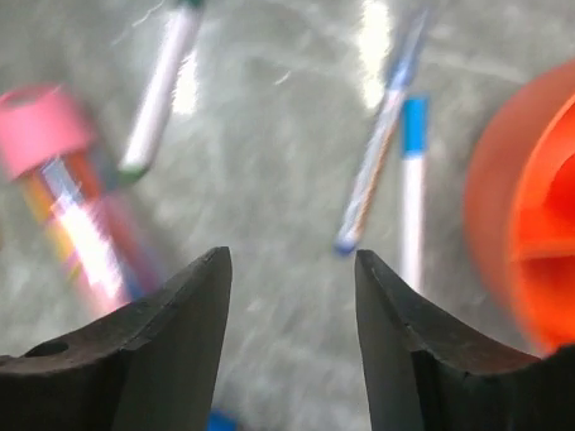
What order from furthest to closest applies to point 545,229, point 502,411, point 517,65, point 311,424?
1. point 311,424
2. point 517,65
3. point 545,229
4. point 502,411

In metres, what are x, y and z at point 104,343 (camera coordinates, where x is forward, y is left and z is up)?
(0.081, 0.029, -0.020)

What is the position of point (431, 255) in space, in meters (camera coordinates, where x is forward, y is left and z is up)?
(0.275, -0.080, -0.022)

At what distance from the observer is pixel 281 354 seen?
289mm

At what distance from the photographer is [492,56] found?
0.839 ft

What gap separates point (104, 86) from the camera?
0.887ft

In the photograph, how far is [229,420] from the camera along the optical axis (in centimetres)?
28.9

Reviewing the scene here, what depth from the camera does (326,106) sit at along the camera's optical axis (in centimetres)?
26.5

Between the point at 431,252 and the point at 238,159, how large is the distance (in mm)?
119

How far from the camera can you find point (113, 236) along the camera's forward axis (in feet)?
0.807

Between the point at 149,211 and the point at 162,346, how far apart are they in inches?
7.97

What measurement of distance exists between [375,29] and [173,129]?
0.121 m

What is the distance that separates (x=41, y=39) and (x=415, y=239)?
0.753ft

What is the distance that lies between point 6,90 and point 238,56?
0.423 feet

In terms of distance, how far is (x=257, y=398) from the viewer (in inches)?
11.59

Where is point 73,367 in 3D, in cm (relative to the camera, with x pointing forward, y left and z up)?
(6.3, 2.6, -1.9)

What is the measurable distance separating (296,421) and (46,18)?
26.5 centimetres

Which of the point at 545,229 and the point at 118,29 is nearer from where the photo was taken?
the point at 545,229

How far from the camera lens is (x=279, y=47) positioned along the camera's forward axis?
262 mm

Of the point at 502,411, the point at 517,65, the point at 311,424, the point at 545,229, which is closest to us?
the point at 502,411

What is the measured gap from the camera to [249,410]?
0.970ft

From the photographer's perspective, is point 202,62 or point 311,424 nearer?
point 202,62

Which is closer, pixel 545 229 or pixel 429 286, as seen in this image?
pixel 545 229
